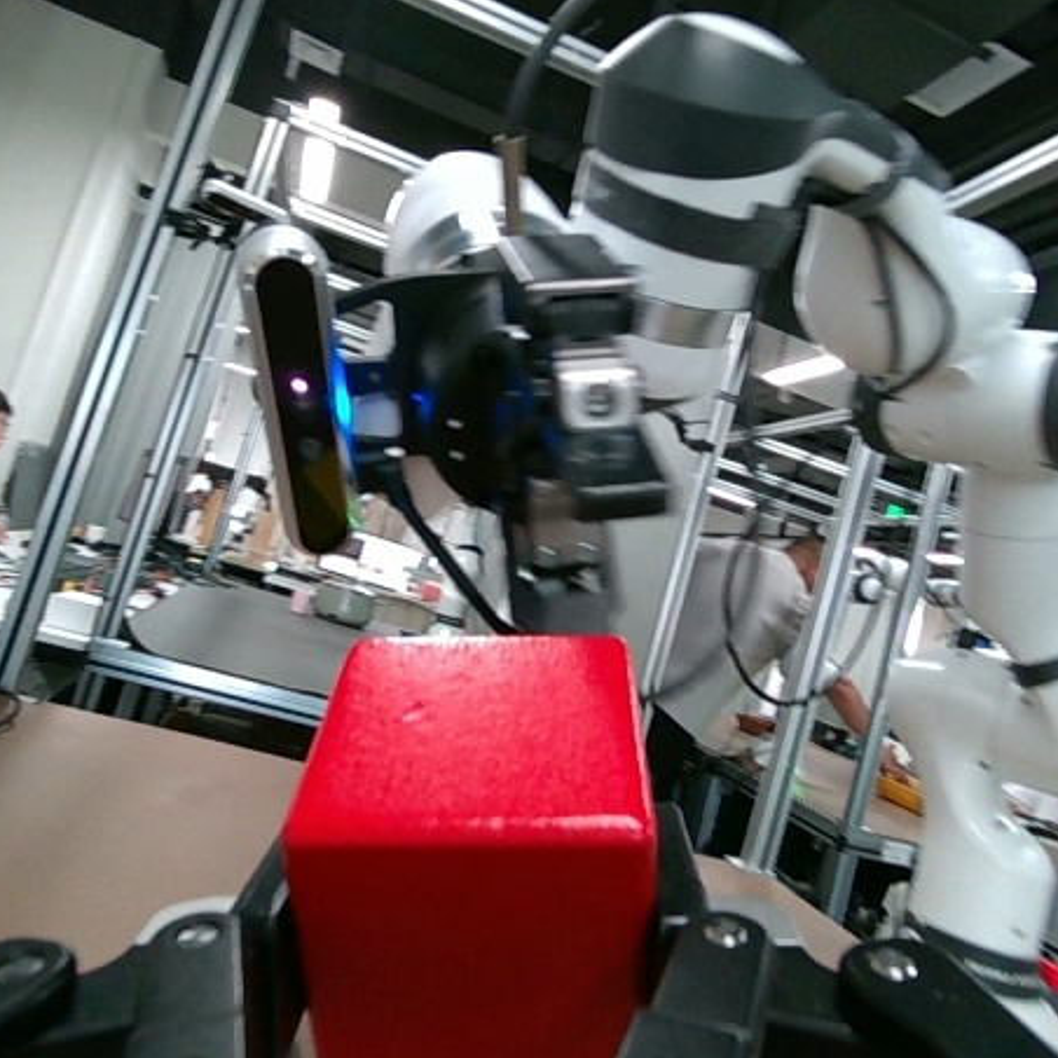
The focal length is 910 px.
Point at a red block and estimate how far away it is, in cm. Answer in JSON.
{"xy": [471, 841], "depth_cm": 12.0}
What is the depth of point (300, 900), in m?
0.12
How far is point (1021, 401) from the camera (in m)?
0.71
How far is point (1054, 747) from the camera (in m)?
0.75
